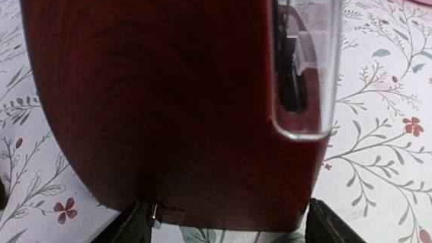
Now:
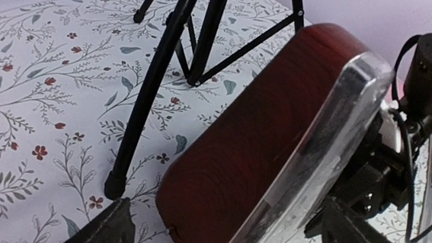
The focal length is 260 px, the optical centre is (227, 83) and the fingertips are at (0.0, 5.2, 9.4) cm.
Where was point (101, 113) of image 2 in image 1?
[1, 96]
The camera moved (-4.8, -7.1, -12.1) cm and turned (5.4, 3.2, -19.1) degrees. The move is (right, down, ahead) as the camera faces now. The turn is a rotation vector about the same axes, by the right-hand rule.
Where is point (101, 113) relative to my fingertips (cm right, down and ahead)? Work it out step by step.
Same point in image 1: (1, 96)
Lens distortion: too large to triangulate
Depth ≈ 27.0 cm
Right of the camera ≈ -14.2 cm
Down from the camera ≈ 3.4 cm
Offset = (right, down, depth) - fingertips = (-14.2, 3.4, 27.0) - (0.0, 5.2, 9.4) = (-14.2, -1.8, 17.6) cm
Between the fingers? no
